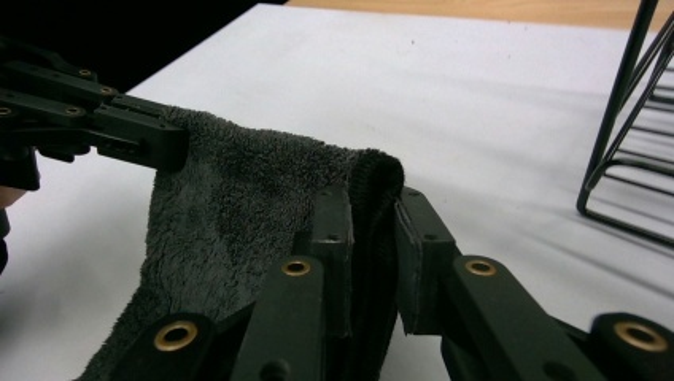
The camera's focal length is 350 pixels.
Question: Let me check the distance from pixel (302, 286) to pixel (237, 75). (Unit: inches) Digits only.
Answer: 15.8

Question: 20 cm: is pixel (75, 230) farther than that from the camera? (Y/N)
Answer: Y

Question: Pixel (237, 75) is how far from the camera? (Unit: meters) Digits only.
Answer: 0.414

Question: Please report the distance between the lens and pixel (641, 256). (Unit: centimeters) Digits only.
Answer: 16.0

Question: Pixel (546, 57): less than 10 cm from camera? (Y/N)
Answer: N

